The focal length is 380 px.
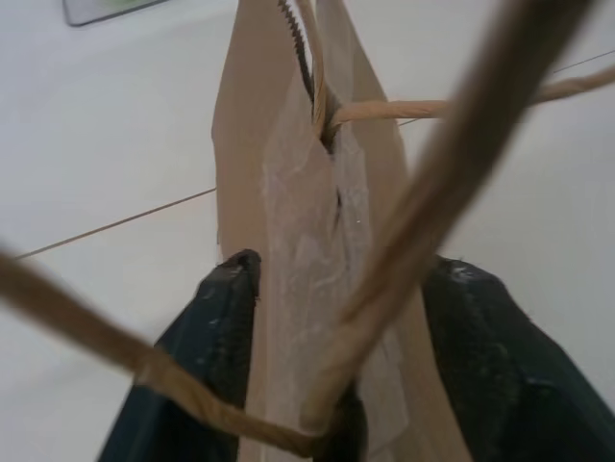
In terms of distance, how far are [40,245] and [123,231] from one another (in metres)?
0.054

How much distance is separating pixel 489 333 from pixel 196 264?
0.622 ft

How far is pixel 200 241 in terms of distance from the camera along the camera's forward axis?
235 mm

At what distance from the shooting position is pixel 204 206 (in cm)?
24.6

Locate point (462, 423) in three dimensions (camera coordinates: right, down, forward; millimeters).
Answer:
(30, 37, 73)

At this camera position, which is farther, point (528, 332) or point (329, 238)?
point (329, 238)

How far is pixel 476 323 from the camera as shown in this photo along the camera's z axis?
0.225ft

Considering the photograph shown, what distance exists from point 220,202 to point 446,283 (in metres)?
0.181

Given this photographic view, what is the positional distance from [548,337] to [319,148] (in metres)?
0.070

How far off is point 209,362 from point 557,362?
57mm

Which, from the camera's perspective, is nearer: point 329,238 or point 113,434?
point 113,434

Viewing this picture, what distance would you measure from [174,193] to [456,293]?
21.5 cm

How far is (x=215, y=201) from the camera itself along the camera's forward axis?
0.809 ft

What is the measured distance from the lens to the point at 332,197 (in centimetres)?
10.5

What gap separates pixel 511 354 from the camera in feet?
0.202

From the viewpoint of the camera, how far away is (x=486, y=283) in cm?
7.7

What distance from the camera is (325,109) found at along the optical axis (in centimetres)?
10.9

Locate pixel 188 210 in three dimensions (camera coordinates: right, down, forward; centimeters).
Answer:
(-7.6, -1.5, 24.6)

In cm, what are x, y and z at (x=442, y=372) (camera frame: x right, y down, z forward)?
(2.9, 3.0, 8.0)

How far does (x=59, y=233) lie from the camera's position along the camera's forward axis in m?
0.244
